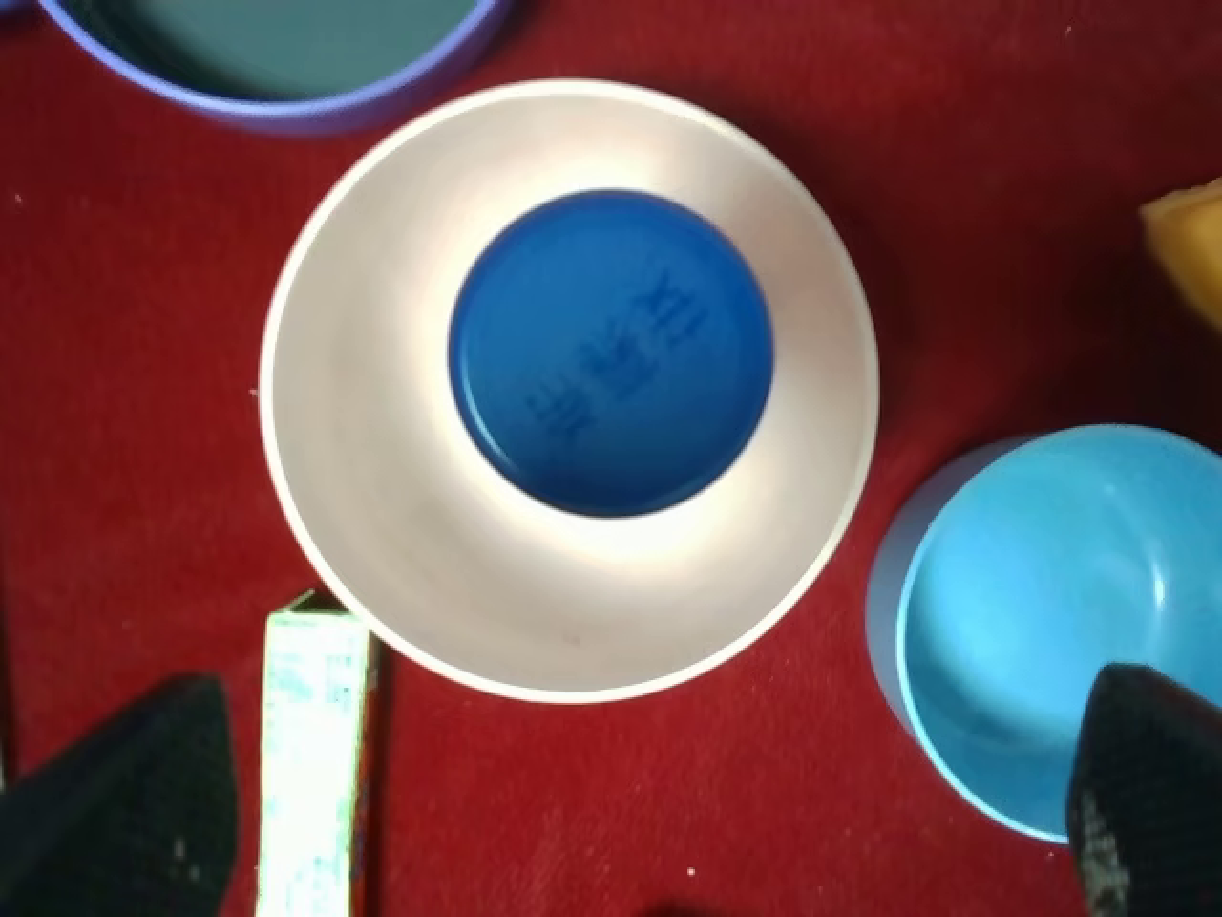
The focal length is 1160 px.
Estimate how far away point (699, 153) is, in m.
0.312
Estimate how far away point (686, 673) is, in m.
0.295
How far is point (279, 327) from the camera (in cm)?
28.6
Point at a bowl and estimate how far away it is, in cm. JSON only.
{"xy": [562, 530], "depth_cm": 35.9}
